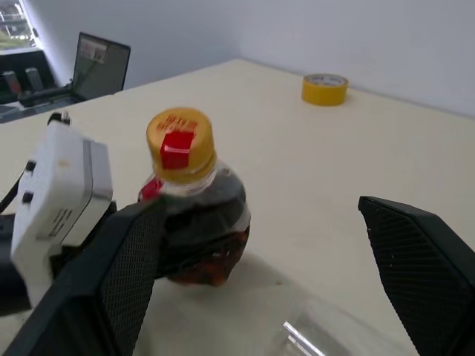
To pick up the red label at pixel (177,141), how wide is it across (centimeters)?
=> 1 centimeter
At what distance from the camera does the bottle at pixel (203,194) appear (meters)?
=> 0.15 meters
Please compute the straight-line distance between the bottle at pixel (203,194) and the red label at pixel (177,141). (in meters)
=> 0.04 meters
